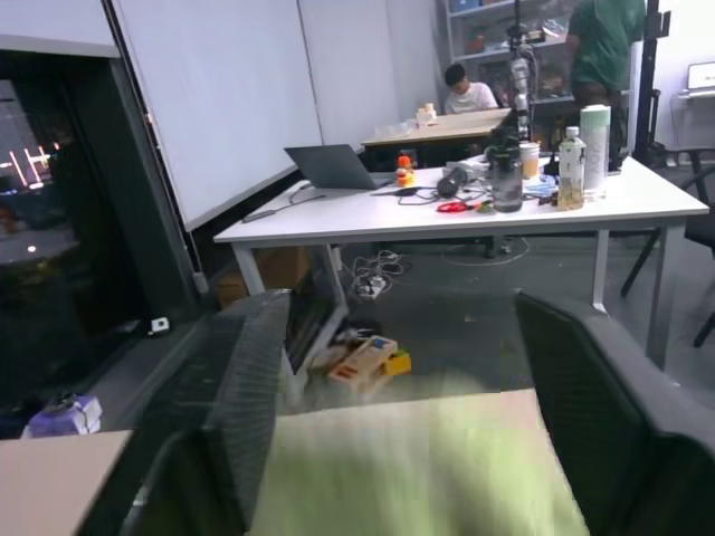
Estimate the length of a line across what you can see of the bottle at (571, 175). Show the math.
Physical size: about 19.3 cm
Endpoints: (570, 209), (574, 128)
Size in the image = sqrt((574 - 570)^2 + (209 - 128)^2) = 81 px
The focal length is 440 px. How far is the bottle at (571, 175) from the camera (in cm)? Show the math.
Depth = focal length * physical size / size in the image = 440 * 19.3 / 81 = 104.8 cm
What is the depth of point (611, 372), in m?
0.069
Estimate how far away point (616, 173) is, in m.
1.307
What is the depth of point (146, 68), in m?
1.247
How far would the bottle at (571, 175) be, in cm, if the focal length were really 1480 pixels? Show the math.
Depth = focal length * physical size / size in the image = 1480 * 19.3 / 81 = 352.6 cm
